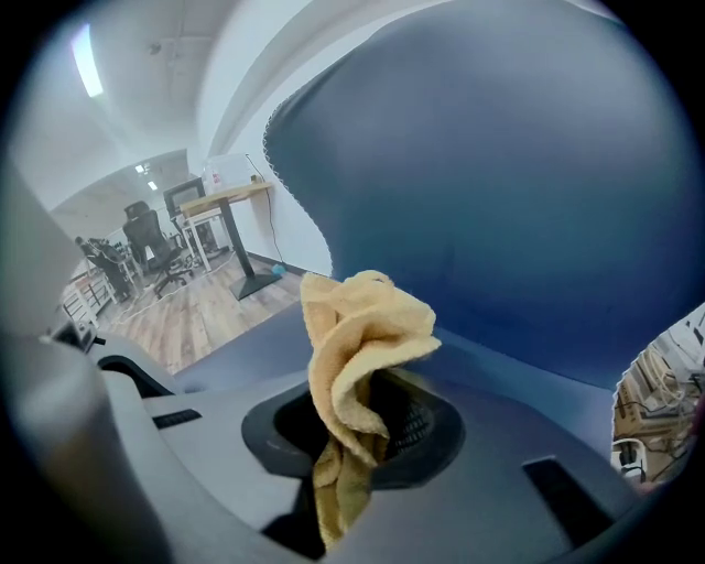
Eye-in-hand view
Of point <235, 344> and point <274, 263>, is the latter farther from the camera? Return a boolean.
true

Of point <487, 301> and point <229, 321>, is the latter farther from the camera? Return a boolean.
true

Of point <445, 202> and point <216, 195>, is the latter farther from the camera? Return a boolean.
true

